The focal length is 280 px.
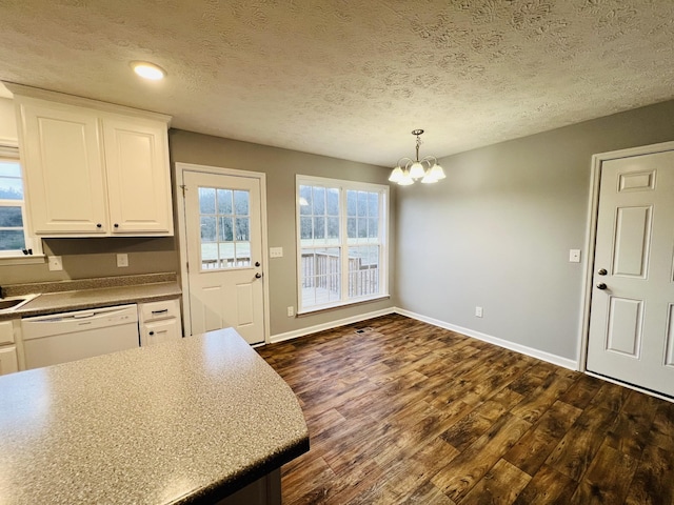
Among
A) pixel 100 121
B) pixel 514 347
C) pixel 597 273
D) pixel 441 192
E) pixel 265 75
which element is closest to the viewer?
pixel 265 75

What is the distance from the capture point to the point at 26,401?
890 millimetres

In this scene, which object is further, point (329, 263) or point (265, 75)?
point (329, 263)

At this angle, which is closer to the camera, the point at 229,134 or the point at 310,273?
the point at 229,134

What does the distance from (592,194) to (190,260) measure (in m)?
3.98

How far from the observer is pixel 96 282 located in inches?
99.4

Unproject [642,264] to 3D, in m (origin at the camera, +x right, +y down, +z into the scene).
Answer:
(2.61, 0.10, 2.40)

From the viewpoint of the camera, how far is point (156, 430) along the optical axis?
755mm

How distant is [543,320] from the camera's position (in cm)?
302

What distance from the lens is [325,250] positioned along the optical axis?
158 inches

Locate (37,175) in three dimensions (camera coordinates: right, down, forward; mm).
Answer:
(-2152, -556, 2027)

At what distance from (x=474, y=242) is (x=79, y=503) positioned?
3808mm

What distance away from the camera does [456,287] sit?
3.79 metres

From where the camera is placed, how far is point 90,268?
252cm

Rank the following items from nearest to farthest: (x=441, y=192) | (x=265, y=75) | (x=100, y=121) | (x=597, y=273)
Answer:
1. (x=265, y=75)
2. (x=100, y=121)
3. (x=597, y=273)
4. (x=441, y=192)

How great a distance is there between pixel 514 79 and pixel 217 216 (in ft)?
9.42

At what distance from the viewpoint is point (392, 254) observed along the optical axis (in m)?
4.63

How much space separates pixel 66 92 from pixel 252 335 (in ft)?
8.87

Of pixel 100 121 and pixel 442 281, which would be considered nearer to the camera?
pixel 100 121

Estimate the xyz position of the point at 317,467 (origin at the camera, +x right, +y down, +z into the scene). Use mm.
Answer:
(-117, 1294, 1695)

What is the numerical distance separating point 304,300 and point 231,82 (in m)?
2.70

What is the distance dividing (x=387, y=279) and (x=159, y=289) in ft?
10.4

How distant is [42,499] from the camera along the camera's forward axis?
21.8 inches
